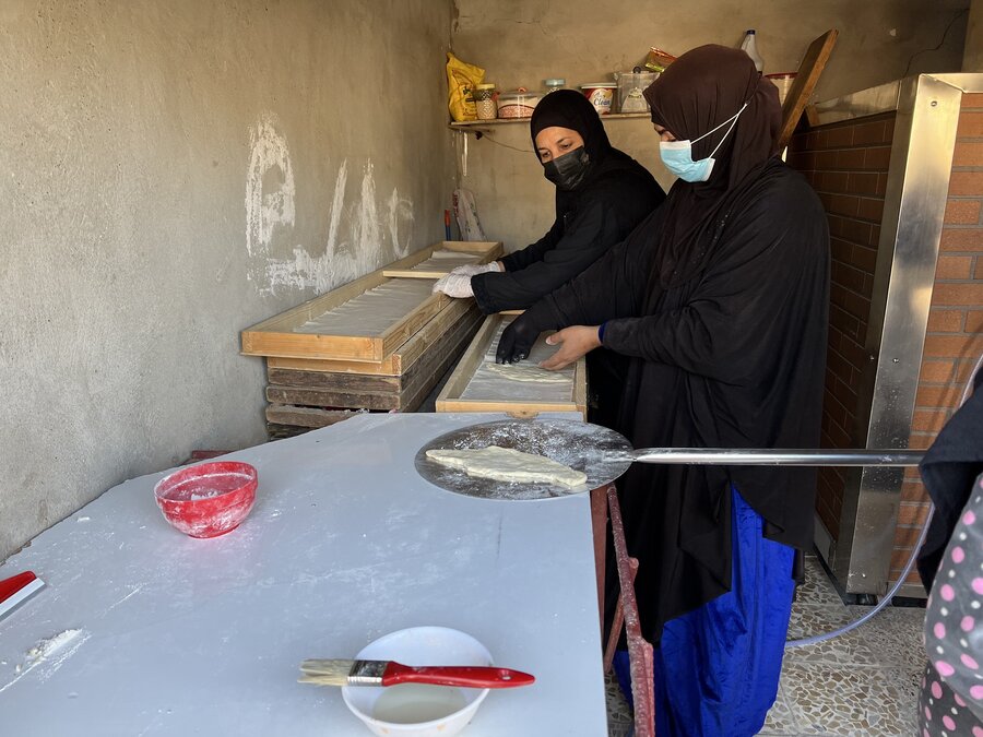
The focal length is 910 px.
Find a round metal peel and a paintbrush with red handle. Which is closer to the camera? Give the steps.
Round metal peel: at (613, 454), depth ≈ 136.4 cm
Paintbrush with red handle: at (409, 675), depth ≈ 88.7 cm
Compare the depths: 88.7 < 136.4
Answer: paintbrush with red handle
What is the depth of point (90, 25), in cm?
134.5
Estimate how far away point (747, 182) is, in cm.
151.9
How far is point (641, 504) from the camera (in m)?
1.689
